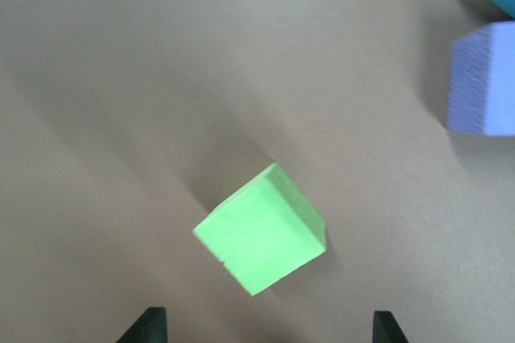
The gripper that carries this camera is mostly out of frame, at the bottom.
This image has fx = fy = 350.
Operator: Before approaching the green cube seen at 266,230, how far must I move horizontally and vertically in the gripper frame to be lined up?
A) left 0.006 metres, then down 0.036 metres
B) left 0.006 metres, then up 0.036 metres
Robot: B
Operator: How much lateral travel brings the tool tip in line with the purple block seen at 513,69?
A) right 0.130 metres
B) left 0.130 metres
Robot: A
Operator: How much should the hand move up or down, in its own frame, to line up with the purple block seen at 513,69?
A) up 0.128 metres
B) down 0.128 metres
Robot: A
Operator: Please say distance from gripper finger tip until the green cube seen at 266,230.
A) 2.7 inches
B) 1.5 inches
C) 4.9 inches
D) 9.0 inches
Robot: A
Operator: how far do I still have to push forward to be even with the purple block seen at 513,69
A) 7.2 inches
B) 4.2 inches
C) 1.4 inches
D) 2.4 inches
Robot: C
